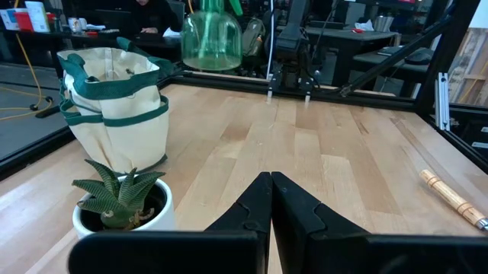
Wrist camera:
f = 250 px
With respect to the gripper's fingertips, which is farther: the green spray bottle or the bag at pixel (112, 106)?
the green spray bottle
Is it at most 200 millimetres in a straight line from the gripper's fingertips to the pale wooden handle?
no
